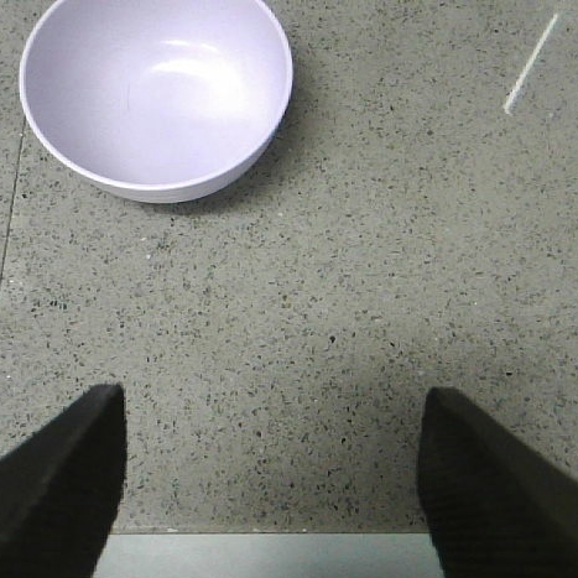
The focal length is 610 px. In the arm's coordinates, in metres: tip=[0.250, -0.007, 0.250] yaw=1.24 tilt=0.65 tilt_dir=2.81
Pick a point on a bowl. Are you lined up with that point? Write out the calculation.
Bowl: pixel (154, 94)
Where the gripper would land if lowered vertically: (269, 445)
Gap right in the image ≈ -0.067 m
Gap up in the image ≈ 0.193 m
Image right, in the arm's axes = (cos(yaw), sin(yaw)) = (cos(1.24), sin(1.24)) = (0.325, 0.946)
Image up, in the arm's axes = (-sin(yaw), cos(yaw)) = (-0.946, 0.325)
Move = gap right × image right + gap up × image up = -0.067 × (0.325, 0.946) + 0.193 × (-0.946, 0.325) = (-0.204, -0.001) m
Target = tip + move = (0.250, -0.007) + (-0.204, -0.001) = (0.046, -0.008) m
Distance to move = √((-0.204)² + (-0.001)²) = 0.204 m
Lined up (within 0.02 m)? 0.204 ≥ 0.02, so no
